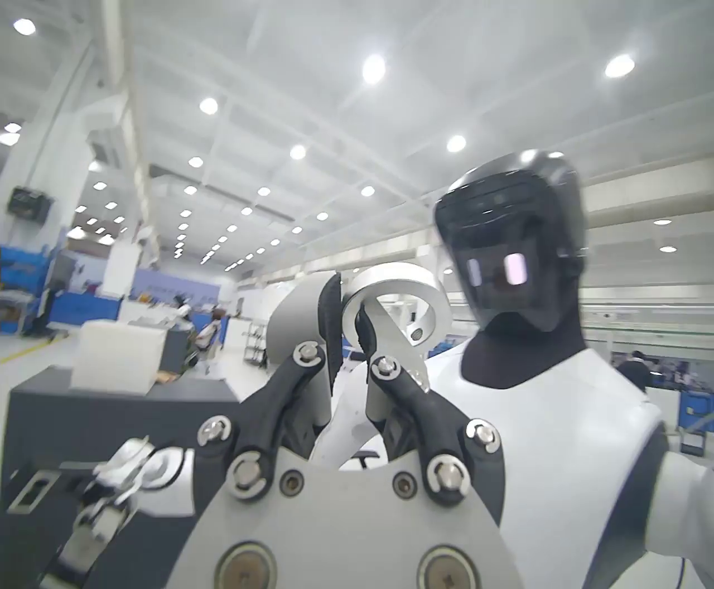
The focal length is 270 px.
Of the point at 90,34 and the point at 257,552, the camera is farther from the point at 90,34.
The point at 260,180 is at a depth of 19 feet.
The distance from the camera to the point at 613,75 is 8 feet.
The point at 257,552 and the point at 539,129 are 15 feet apart.
